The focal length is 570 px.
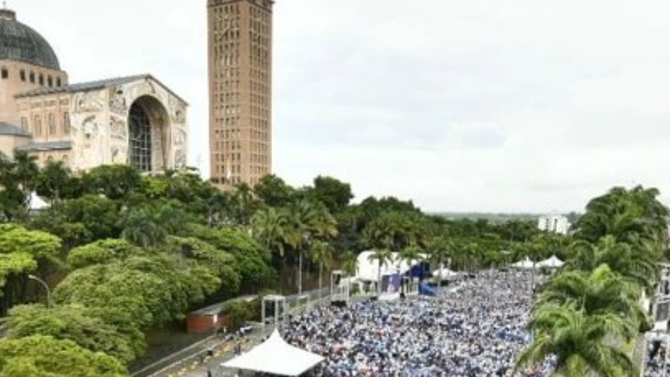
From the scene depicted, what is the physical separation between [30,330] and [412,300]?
4074 centimetres

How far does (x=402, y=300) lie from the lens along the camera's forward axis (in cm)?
5990

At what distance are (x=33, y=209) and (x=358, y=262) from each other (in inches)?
1644

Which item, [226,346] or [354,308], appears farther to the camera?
[354,308]

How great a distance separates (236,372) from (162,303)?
257 inches

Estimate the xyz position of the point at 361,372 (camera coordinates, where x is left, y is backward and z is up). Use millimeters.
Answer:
(-1538, -33144, -10917)

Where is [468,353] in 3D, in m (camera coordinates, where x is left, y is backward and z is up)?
(-8.65, -37.01, -10.76)

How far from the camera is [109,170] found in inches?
2834

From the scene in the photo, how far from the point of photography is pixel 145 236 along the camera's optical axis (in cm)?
4663

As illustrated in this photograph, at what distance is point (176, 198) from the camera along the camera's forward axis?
76.8 meters

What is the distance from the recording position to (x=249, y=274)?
52.9 metres

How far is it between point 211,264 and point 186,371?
12867mm

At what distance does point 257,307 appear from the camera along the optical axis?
50.5m

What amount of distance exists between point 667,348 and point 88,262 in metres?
40.2

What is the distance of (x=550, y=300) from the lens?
2309 centimetres

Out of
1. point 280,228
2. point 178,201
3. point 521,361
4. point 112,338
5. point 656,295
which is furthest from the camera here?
point 178,201

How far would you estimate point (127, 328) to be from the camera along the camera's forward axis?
3048 cm

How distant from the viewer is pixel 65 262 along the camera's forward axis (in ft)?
165

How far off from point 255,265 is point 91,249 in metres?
16.1

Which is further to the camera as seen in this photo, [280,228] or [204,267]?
[280,228]

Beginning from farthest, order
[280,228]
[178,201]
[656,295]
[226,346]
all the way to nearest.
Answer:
[178,201], [280,228], [656,295], [226,346]

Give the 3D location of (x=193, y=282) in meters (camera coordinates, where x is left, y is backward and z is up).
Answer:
(10.43, -40.96, -6.92)

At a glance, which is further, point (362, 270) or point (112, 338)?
point (362, 270)
